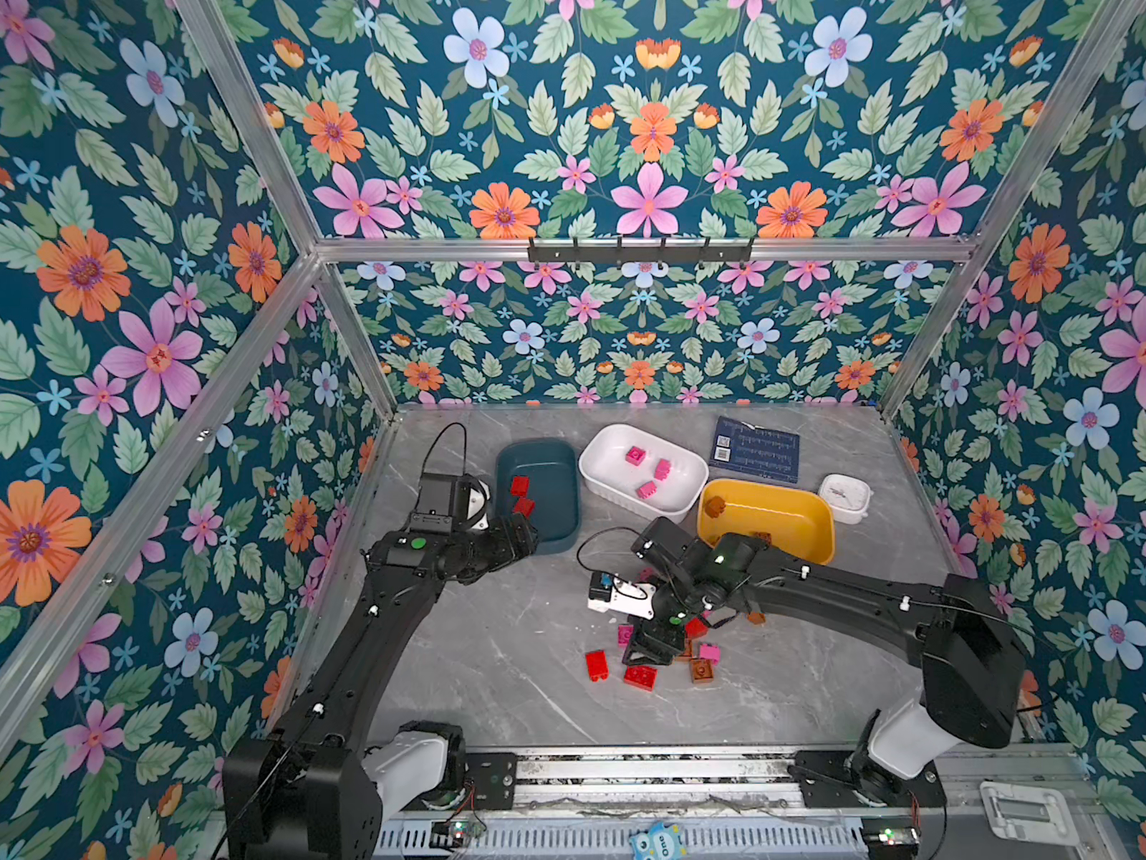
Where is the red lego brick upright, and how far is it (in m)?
(596, 661), 0.854 m
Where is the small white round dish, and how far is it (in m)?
(849, 497), 1.024 m
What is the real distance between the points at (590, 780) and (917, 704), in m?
0.469
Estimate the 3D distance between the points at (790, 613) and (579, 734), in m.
0.431
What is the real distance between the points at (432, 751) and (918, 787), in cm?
66.7
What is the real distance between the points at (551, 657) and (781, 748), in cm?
37.8
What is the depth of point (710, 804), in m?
0.734
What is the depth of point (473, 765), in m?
0.762
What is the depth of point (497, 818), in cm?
72.2
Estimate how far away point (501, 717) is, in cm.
81.1
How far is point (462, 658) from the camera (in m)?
0.868
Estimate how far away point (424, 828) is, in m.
0.721
